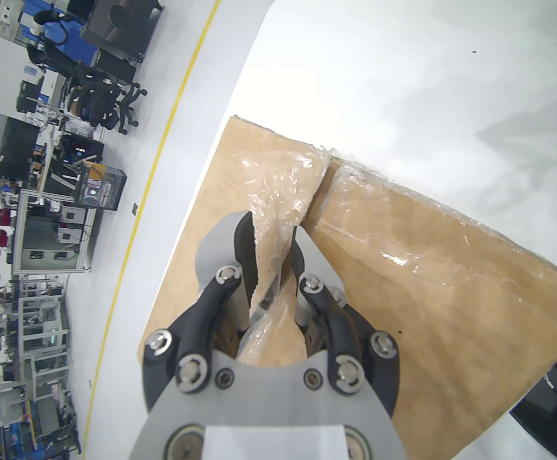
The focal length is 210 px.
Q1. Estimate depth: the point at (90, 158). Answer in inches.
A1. roughly 110.0 in

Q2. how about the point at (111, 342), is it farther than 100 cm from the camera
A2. yes

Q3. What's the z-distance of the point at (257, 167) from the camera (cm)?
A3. roughly 16.1 cm

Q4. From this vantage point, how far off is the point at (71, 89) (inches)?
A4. roughly 82.9 in

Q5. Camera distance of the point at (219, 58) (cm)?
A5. roughly 151.6 cm

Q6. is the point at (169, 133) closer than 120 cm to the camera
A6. no

